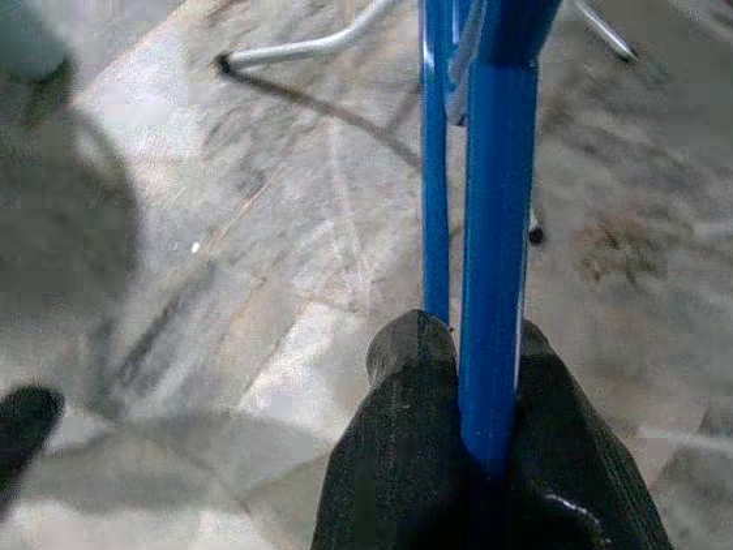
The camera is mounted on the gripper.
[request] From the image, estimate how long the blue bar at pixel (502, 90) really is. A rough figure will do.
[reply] 5 cm.
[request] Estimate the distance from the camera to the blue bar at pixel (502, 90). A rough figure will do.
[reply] 6 cm.
